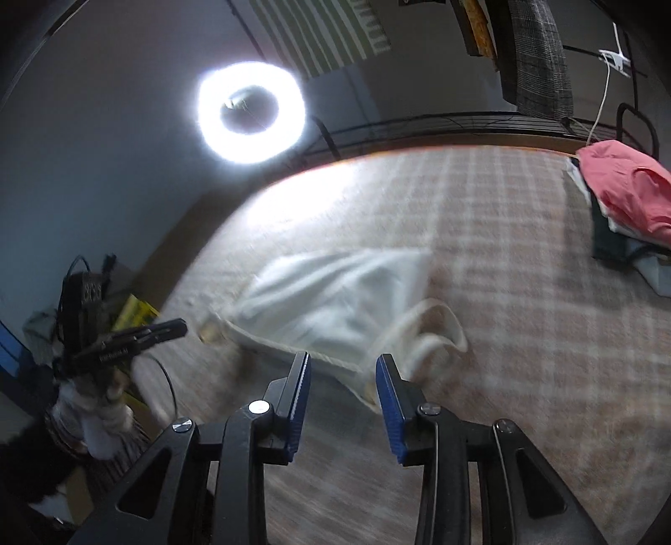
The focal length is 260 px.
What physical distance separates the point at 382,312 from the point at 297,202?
329 millimetres

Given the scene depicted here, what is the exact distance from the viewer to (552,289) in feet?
0.545

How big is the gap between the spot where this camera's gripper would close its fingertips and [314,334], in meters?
0.099

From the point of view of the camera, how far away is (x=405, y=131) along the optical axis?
0.815 meters

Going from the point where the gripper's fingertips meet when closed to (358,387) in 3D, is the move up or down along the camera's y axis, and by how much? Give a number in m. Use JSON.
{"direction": "down", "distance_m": 0.034}

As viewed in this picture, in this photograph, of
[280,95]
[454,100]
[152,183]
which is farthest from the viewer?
[152,183]

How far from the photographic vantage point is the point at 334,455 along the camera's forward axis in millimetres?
165

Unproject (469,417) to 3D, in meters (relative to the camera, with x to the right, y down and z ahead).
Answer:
(0.089, 0.086, 0.142)

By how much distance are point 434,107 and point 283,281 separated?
132.4 centimetres

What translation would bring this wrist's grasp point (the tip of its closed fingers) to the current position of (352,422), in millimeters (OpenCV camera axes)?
(11, 65, 50)

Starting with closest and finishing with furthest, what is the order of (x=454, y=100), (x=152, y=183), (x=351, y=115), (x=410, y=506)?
(x=410, y=506)
(x=454, y=100)
(x=351, y=115)
(x=152, y=183)

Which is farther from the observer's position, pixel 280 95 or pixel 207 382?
pixel 280 95

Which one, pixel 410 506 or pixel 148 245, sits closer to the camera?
pixel 410 506

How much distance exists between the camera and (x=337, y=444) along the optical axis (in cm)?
17.1

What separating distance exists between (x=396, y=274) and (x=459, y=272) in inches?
2.39

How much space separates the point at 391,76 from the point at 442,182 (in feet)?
3.783

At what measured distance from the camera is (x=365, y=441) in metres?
0.165

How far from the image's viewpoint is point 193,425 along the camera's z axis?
0.213ft

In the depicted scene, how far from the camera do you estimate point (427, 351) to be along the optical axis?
17.2 centimetres

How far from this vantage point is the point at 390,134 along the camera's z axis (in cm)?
83.9

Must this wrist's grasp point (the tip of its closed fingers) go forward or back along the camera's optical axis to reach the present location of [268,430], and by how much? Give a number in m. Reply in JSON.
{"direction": "back", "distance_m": 0.059}

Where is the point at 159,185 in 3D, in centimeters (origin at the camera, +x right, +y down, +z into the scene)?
(-150.6, -88.5, 168.4)

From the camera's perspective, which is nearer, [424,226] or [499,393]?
[499,393]

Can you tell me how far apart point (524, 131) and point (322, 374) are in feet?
3.037

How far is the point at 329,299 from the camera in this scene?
9.73 inches

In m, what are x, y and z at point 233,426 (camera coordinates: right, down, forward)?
(-0.031, 0.041, 0.065)

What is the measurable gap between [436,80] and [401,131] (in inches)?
20.15
